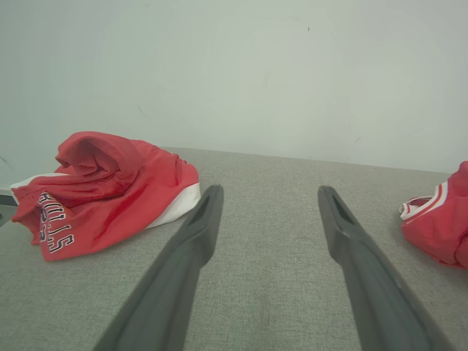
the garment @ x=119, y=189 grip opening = 111 millimeters
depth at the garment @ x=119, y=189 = 260 millimeters
